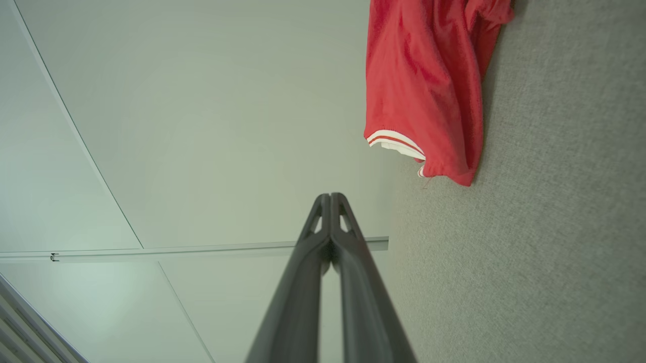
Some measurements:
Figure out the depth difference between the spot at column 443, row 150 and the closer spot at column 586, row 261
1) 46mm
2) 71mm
2

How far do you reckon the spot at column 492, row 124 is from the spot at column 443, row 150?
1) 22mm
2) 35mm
2

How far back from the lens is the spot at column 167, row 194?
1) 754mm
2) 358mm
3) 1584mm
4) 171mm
1

